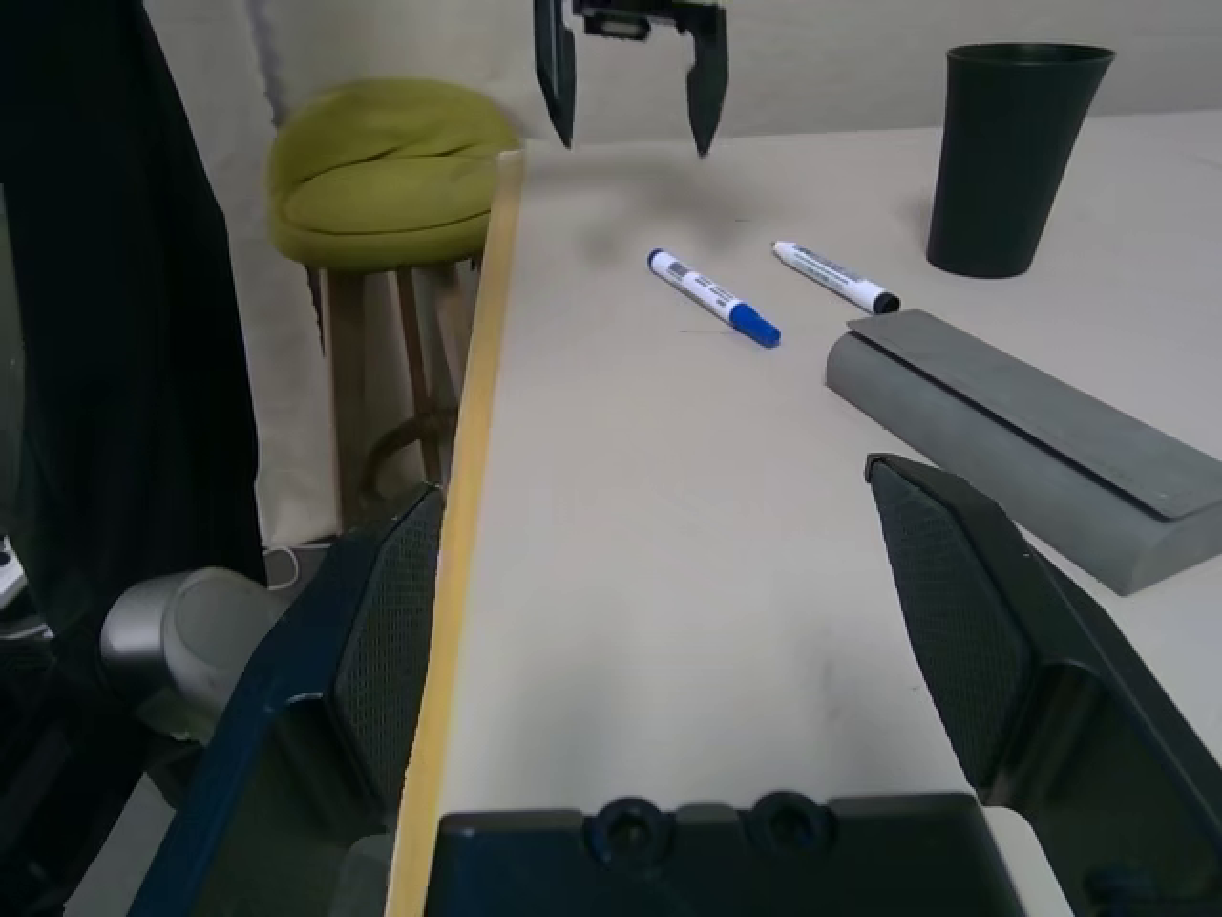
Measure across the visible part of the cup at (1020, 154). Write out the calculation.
True size ≈ 13.2 cm
Endpoints: (1007, 276), (1032, 44)
Size in pixels = √((1032 - 1007)² + (276 - 44)²) = 233 px
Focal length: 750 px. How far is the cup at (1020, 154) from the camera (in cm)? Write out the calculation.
Distance from the camera = focal length · true size / size in pixels = 750 · 13.2 / 233 = 42.5 cm
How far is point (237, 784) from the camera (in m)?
0.070
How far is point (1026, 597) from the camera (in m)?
0.086
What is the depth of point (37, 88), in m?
0.421
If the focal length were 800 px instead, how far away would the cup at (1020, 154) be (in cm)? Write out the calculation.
Distance from the camera = focal length · true size / size in pixels = 800 · 13.2 / 233 = 45.3 cm
